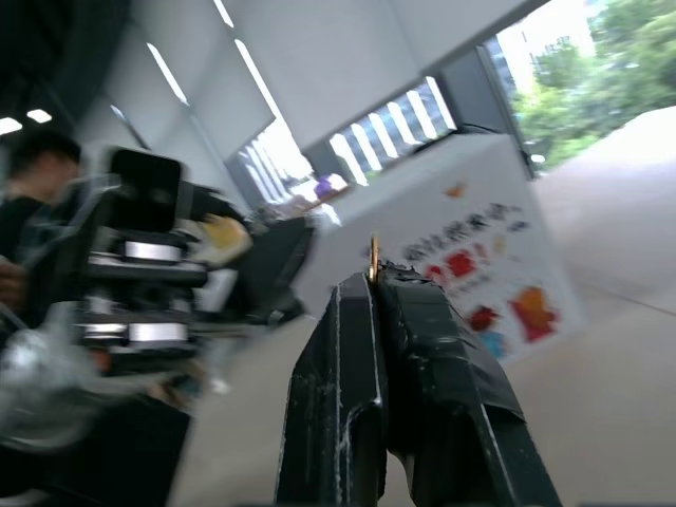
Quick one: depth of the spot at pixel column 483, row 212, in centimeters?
It's about 24.3 cm away.

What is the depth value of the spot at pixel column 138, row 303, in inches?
Estimated at 6.7 in.

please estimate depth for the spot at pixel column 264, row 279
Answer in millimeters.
The spot at pixel column 264, row 279 sits about 184 mm away.

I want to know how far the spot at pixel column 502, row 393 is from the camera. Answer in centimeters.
The depth is 6.0 cm.

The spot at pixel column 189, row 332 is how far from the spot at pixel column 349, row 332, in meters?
It's about 0.125 m.

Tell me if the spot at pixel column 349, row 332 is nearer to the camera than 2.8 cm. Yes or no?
no

